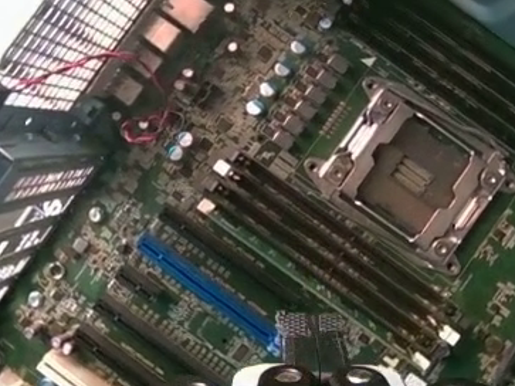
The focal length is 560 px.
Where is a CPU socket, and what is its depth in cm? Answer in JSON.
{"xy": [414, 173], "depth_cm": 31.2}
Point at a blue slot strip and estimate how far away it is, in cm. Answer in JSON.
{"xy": [170, 263], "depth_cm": 30.3}
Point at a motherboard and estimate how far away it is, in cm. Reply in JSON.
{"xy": [341, 149], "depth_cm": 31.1}
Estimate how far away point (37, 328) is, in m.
0.311
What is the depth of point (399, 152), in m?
0.311
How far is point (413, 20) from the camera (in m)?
0.314
